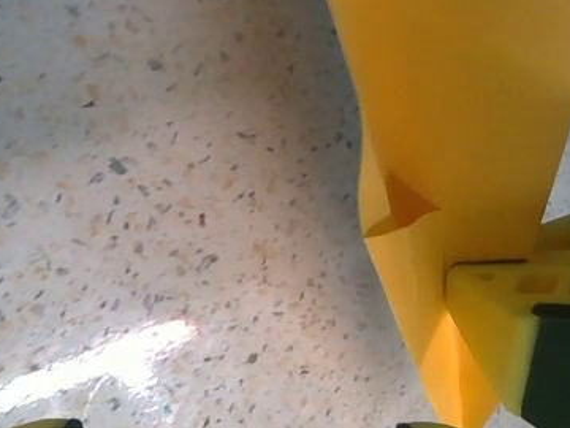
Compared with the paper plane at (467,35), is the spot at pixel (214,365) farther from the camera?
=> yes
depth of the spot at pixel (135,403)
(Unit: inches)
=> 6.3 inches
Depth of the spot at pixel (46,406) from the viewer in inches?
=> 5.6 inches
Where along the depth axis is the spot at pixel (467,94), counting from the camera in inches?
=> 5.7 inches
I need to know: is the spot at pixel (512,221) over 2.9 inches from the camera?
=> yes
